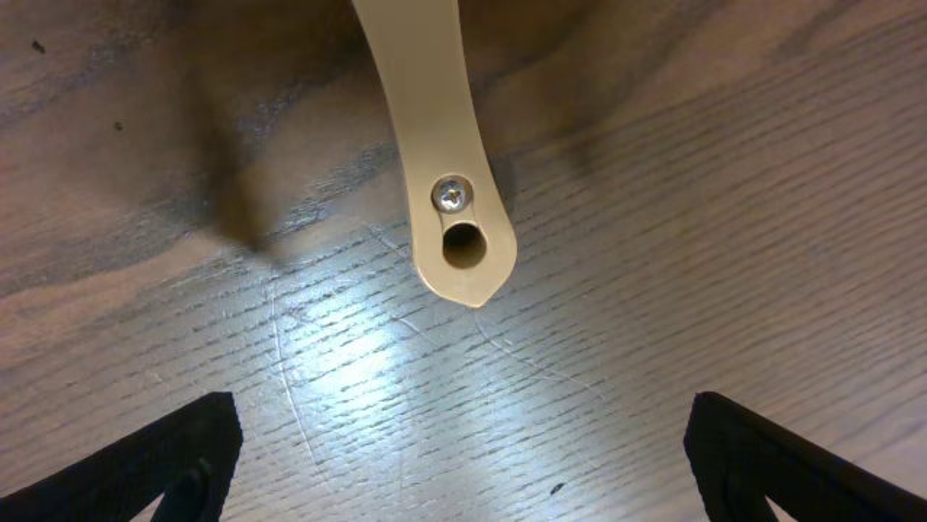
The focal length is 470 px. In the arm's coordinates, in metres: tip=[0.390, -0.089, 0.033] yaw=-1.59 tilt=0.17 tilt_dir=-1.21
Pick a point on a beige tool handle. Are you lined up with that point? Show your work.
Beige tool handle: pixel (465, 247)
Going straight down, the gripper lands at: (435, 325)
Offset right in the picture ~ 0.005 m
Offset up in the picture ~ 0.028 m
Picture right, in the arm's axes = (cos(yaw), sin(yaw)) = (cos(-1.59), sin(-1.59)) = (-0.019, -1.000)
Picture up, in the arm's axes = (-sin(yaw), cos(yaw)) = (1.000, -0.019)
Move = offset right * picture right + offset up * picture up = 0.005 * (-0.019, -1.000) + 0.028 * (1.000, -0.019) = (0.028, -0.006) m
Target = tip + move = (0.390, -0.089) + (0.028, -0.006) = (0.418, -0.095) m
Length of the move = sqrt(0.028**2 + (-0.006)**2) = 0.029 m
Lined up (within 0.02 m)? 0.029 >= 0.02, so no
